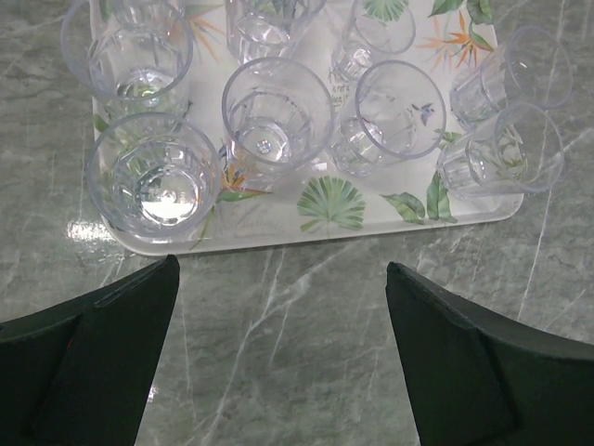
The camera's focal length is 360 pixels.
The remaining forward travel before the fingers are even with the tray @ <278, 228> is 13.6 cm.
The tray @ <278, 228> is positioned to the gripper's left.
